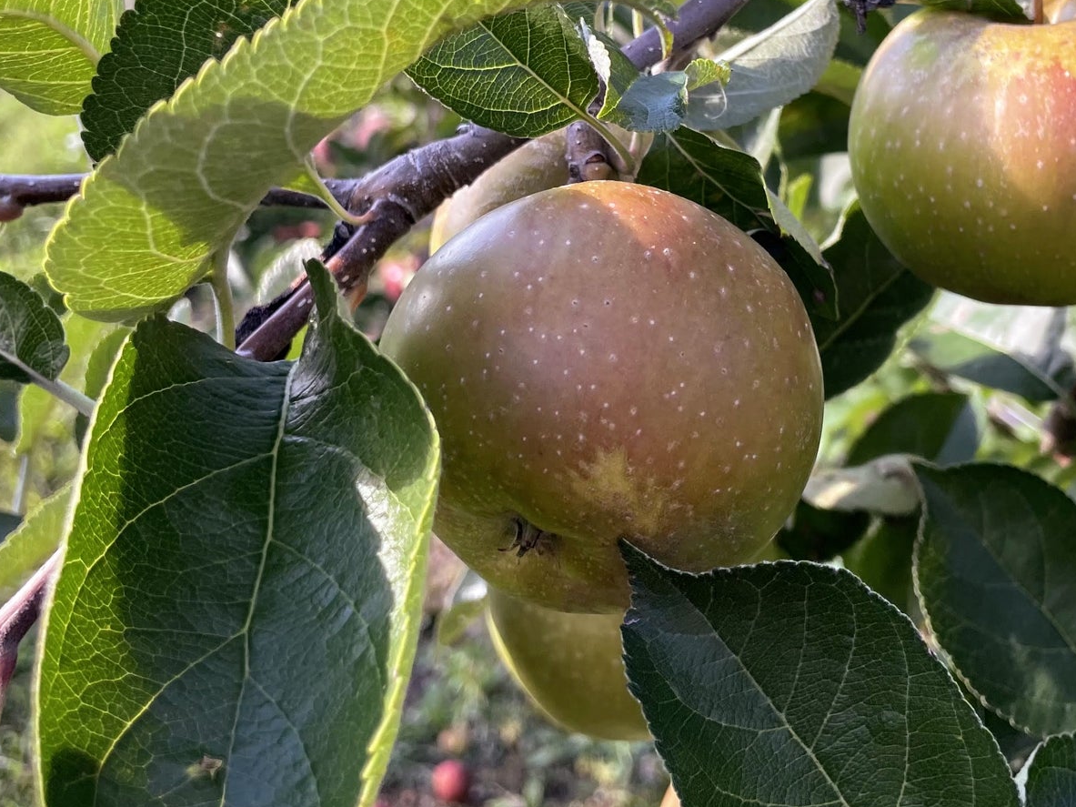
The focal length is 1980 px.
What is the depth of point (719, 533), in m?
0.332
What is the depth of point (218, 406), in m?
0.317
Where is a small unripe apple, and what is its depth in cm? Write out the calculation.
Location: (608, 389)
Edges: (431, 258), (783, 520)
Span in the image = sqrt((783 - 431)^2 + (520 - 258)^2) = 439 px
Actual span: about 7.2 cm
Distance = focal length * actual span / span in the image = 1980 * 7.2 / 439 = 32.5 cm
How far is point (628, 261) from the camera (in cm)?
32.6
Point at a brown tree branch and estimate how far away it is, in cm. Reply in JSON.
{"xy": [692, 25], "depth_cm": 37.4}
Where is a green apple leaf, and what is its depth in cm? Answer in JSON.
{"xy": [300, 100], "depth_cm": 28.5}
